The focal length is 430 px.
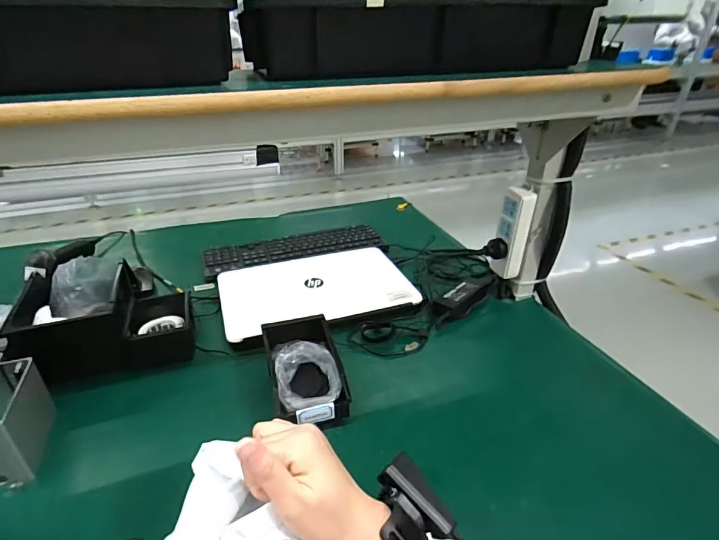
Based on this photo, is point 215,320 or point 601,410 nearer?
point 601,410

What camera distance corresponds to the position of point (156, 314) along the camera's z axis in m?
0.75

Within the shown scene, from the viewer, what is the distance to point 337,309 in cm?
79.9

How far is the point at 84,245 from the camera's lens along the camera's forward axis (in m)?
0.98

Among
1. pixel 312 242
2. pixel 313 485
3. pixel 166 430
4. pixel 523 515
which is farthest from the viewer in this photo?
pixel 312 242

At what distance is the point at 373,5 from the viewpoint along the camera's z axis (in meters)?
0.45

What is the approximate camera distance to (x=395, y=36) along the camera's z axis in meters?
0.47

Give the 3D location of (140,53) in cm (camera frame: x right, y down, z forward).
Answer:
(-23.1, -22.7, 44.0)

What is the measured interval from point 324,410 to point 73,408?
385mm

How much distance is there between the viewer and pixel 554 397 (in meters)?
0.60

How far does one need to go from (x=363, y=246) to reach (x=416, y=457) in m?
0.56

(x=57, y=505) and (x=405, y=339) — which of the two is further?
(x=405, y=339)

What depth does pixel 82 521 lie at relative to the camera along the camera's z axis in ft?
1.64

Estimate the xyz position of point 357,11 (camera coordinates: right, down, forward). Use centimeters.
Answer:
(-0.2, -27.1, 45.0)

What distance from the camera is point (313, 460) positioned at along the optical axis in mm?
304

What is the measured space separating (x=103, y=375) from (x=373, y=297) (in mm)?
487

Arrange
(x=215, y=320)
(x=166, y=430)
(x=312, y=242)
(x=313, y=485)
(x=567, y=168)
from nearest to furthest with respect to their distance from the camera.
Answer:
1. (x=313, y=485)
2. (x=166, y=430)
3. (x=567, y=168)
4. (x=215, y=320)
5. (x=312, y=242)

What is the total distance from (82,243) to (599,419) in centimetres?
107.8

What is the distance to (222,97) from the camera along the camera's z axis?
0.40 m

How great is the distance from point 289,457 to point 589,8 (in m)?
0.59

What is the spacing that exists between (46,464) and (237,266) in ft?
1.64

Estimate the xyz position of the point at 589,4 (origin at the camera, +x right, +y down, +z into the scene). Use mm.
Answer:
(268, -310, 513)

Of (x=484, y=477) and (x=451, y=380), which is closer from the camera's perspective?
(x=484, y=477)
